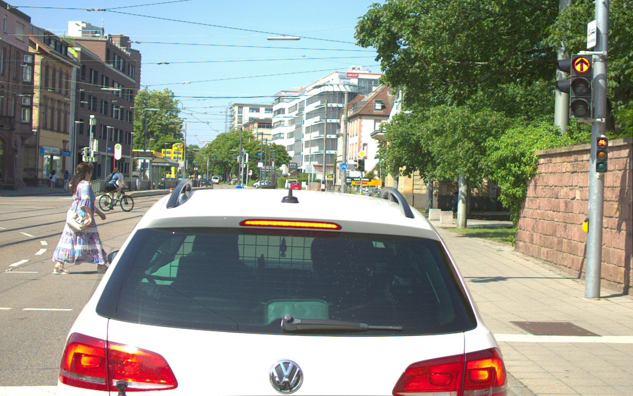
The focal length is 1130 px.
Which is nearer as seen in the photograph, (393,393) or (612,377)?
(393,393)

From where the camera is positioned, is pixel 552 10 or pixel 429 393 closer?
pixel 429 393

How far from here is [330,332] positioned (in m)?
3.79

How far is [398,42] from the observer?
2791cm

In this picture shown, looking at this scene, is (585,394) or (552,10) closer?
(585,394)

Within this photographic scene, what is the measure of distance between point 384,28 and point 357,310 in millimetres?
24652

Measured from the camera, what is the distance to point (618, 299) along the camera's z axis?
14.9m

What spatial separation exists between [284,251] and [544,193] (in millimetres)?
18188

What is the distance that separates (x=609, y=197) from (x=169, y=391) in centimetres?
1163

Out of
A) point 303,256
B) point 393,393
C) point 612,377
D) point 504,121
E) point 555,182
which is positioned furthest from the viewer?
point 504,121

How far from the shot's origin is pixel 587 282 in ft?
56.8

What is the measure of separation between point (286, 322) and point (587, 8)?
20736 millimetres

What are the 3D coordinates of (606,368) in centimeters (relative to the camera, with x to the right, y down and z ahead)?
(229, 135, 883)

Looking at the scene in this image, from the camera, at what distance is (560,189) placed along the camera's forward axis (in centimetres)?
2021

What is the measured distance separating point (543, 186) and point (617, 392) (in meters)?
14.1

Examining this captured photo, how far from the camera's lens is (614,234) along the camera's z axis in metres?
16.3

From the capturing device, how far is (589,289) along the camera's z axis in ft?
53.4

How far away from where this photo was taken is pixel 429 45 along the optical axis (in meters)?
25.6

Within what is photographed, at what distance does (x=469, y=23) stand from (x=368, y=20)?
2756 mm

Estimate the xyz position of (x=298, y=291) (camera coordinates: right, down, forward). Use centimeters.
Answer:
(-5, 32, 379)

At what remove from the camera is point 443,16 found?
25737mm

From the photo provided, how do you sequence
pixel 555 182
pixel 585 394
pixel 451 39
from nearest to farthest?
pixel 585 394 → pixel 555 182 → pixel 451 39

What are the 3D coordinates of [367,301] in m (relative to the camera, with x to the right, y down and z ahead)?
(0.17, 0.35, 3.71)
